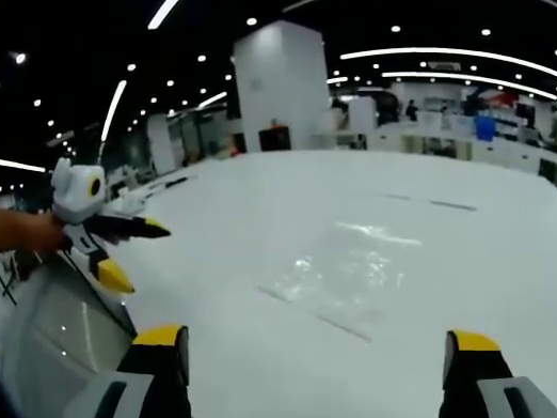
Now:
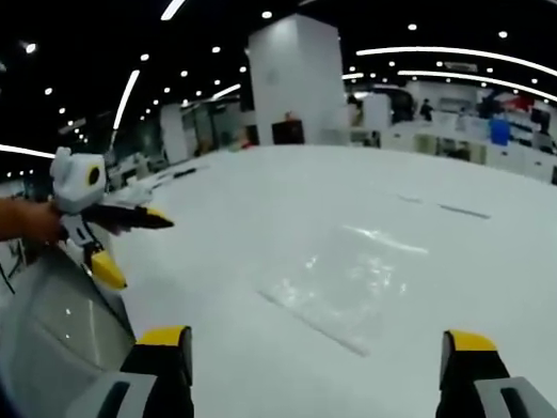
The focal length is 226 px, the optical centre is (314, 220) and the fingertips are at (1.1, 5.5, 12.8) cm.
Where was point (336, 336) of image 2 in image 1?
[340, 323]
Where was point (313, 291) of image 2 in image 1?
[312, 285]
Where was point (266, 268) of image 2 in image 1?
[264, 267]
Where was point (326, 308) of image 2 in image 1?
[328, 299]
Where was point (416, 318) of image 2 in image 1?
[415, 306]
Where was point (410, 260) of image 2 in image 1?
[405, 252]
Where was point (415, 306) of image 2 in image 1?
[413, 295]
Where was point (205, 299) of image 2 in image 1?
[205, 300]
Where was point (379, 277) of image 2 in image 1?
[376, 270]
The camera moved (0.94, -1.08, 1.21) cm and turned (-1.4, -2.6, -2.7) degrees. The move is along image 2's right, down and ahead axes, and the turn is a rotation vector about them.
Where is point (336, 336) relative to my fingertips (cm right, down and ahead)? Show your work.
Match in image 1: (340, 323)
Lens distortion: too large to triangulate
Depth by eye ≈ 21.2 cm
Right of the camera ≈ 2.3 cm
Down from the camera ≈ 12.0 cm
Offset = (right, down, depth) - fingertips = (2.3, 12.0, 21.2) - (1.1, 5.5, 12.8) = (1.2, 6.5, 8.4) cm
Between the fingers? no
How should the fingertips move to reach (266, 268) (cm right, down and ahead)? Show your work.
Match in image 1: (264, 267)
Lens distortion: small
With the camera's turn undone = (264, 267) rotated by (1.4, 2.6, 2.7) degrees = (273, 259)
Parallax in y = 259 - 268 = -9 px, too small to triangulate
Depth by eye ≈ 32.4 cm
Right of the camera ≈ -7.2 cm
Down from the camera ≈ 7.1 cm
Offset = (right, down, depth) - fingertips = (-7.2, 7.1, 32.4) - (1.1, 5.5, 12.8) = (-8.3, 1.6, 19.6) cm
Between the fingers? no
